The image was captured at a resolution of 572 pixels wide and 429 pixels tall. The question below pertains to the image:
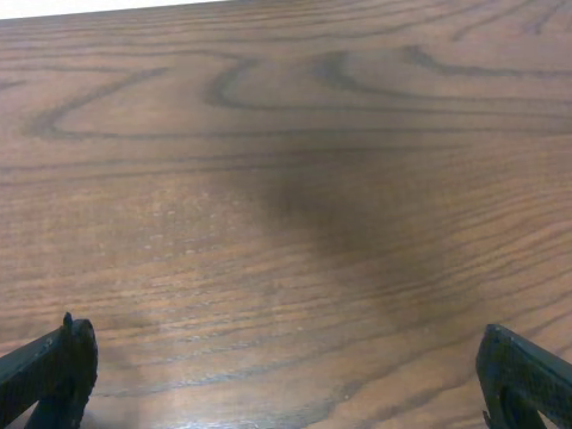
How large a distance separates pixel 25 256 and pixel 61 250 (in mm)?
24

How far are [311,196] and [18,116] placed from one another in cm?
23.8

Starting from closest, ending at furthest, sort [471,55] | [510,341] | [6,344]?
1. [510,341]
2. [6,344]
3. [471,55]

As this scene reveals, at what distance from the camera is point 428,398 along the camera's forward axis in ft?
0.815

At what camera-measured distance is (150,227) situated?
278 millimetres

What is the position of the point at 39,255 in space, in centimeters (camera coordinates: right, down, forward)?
(-17.2, 2.9, 26.9)

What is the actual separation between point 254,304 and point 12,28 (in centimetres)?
30.9

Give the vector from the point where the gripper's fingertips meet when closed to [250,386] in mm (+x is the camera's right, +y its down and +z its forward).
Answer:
(-22, 76, 154)

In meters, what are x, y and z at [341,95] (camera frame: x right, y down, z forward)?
(0.045, -0.096, 0.312)

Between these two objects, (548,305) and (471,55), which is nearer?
(548,305)

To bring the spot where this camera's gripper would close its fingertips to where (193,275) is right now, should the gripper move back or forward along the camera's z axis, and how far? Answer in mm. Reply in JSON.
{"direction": "forward", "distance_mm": 174}

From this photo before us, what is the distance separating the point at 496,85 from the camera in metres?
0.318

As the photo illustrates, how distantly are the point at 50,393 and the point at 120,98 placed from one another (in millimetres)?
273

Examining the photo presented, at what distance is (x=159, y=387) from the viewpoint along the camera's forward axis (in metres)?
0.247

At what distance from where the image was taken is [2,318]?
0.256m

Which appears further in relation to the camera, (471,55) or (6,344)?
(471,55)

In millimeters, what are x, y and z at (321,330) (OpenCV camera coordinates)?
(24, 78, 260)

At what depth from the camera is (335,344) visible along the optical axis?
25.7 centimetres

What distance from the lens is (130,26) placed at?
0.326 metres

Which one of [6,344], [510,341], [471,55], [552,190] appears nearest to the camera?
[510,341]

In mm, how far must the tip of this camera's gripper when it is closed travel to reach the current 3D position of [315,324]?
172

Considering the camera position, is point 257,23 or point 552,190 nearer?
point 552,190

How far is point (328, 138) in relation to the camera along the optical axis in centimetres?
30.1

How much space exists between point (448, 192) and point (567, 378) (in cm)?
23.8

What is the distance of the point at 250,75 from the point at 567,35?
0.918 ft

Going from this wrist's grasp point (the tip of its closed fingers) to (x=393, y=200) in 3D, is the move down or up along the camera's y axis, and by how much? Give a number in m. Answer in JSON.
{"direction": "up", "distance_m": 0.045}

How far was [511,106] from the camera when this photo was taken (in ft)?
1.026
